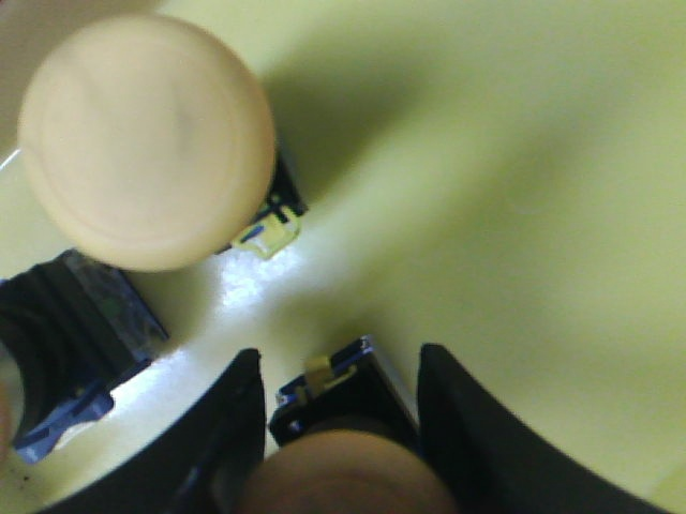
Does the yellow button at column 146, row 125 appear on the left or right relative to the tool tip?
left
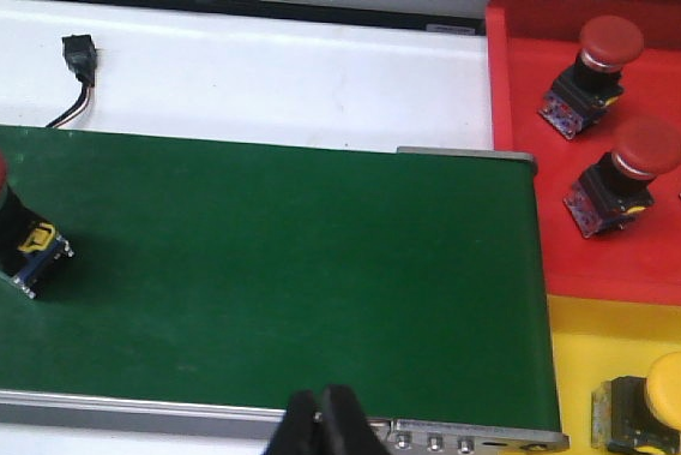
Does the yellow button at column 675, row 389 appear on the left or right relative to the tool tip?
right
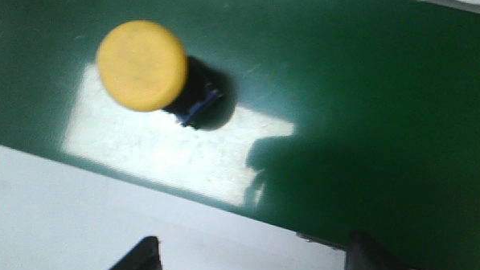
Does the yellow button at column 141, row 59 appear on the left or right relative to the tool tip?
left
